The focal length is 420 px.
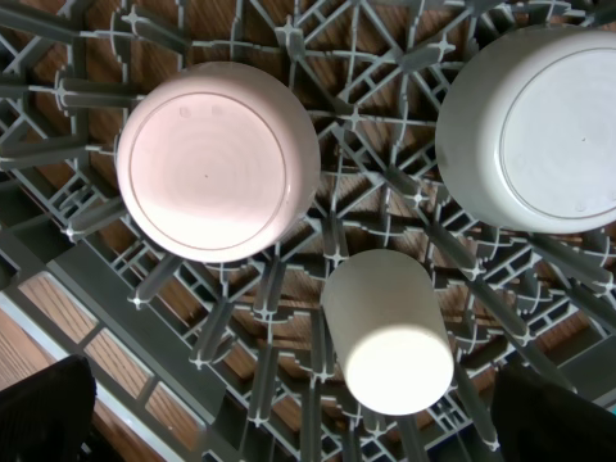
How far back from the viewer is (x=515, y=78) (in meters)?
0.201

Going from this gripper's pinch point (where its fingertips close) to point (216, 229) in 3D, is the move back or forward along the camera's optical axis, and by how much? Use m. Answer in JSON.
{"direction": "forward", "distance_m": 0.122}

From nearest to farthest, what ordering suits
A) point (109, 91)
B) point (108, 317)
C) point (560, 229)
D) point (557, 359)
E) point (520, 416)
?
point (520, 416) < point (560, 229) < point (109, 91) < point (108, 317) < point (557, 359)

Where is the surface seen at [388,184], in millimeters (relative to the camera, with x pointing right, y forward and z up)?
(54, 284, 32)

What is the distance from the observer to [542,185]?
0.214m

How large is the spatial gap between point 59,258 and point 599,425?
0.990 ft

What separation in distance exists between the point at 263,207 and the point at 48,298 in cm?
17.0

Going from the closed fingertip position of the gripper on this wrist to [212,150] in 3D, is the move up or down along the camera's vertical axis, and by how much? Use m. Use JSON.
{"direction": "up", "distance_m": 0.074}

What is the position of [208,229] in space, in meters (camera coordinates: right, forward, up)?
(-0.052, 0.217, 0.001)

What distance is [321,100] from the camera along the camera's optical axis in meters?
0.283

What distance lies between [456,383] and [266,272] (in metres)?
0.169

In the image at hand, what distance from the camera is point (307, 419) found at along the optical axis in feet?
1.026

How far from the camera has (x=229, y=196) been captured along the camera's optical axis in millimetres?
212

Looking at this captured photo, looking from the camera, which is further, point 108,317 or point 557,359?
point 557,359

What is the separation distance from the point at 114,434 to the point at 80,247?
0.197 metres

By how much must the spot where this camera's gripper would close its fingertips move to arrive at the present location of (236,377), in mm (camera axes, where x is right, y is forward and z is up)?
(-56, 253, -90)

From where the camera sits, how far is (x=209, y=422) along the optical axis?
29.8cm

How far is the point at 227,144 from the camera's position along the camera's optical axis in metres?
0.204

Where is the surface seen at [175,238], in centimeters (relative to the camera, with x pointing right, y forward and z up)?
(-7.1, 22.0, -0.4)

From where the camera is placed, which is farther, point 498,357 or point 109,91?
point 498,357

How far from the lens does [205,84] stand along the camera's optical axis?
198 millimetres

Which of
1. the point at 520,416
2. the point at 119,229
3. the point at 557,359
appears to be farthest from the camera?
the point at 557,359

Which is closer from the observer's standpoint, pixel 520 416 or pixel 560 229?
pixel 520 416

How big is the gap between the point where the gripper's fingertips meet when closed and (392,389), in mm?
142

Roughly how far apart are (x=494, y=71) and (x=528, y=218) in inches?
3.07

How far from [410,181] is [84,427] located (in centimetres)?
22.1

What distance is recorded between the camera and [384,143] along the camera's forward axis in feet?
0.955
